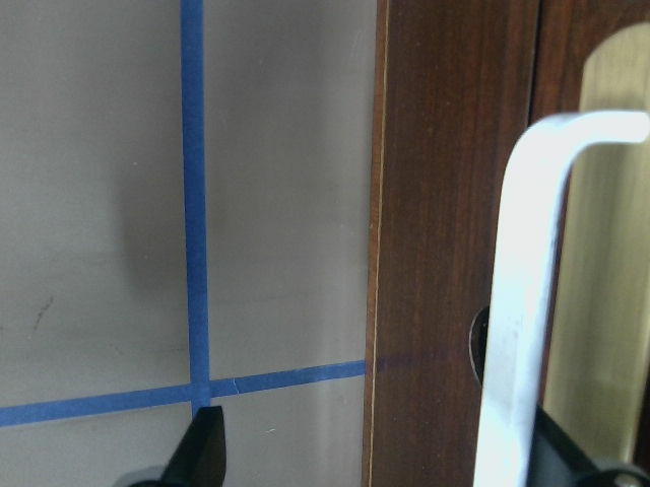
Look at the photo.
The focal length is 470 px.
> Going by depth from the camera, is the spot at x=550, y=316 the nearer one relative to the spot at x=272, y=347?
Yes
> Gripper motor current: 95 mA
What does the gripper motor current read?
95 mA
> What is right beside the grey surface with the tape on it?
A dark brown wooden panel is next to the grey surface.
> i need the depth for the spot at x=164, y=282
Approximately 9.2 in
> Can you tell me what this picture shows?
A close view of a curved white handle-like piece in front of dark brown wood and a brass-coloured plate, beside a grey surface marked with blue lines of tape.
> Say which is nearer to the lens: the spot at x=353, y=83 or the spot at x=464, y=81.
The spot at x=464, y=81
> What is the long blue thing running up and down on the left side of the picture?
A strip of blue tape
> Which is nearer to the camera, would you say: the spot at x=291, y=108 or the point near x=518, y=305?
The point near x=518, y=305
